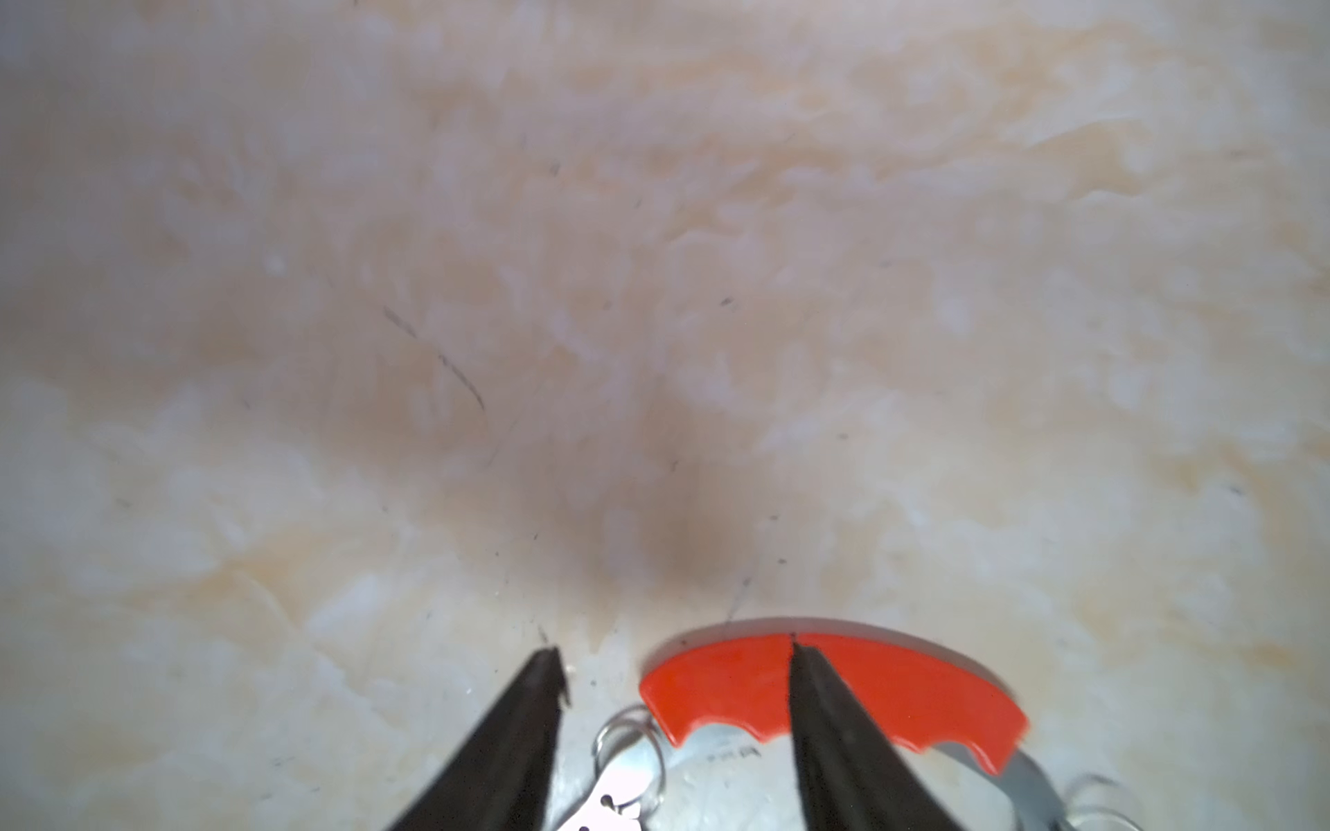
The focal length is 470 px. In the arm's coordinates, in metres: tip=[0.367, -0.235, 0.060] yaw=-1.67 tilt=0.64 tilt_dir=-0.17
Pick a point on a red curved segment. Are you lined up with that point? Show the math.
Red curved segment: at (722, 682)
Spot straight below the gripper: (660, 613)
Offset right in the image ~ 0.020 m
Offset up in the image ~ -0.018 m
Image right, in the arm's axes = (cos(yaw), sin(yaw)) = (cos(-1.67), sin(-1.67)) = (-0.099, -0.995)
Image up, in the arm's axes = (-sin(yaw), cos(yaw)) = (0.995, -0.099)
Move = offset right * image right + offset up * image up = 0.020 * (-0.099, -0.995) + (-0.018) * (0.995, -0.099) = (-0.020, -0.018) m
Goal = tip + move = (0.367, -0.235) + (-0.020, -0.018) = (0.347, -0.253) m
Distance to move = sqrt((-0.020)**2 + (-0.018)**2) = 0.027 m
Lined up (within 0.02 m)? 0.027 >= 0.02, so no
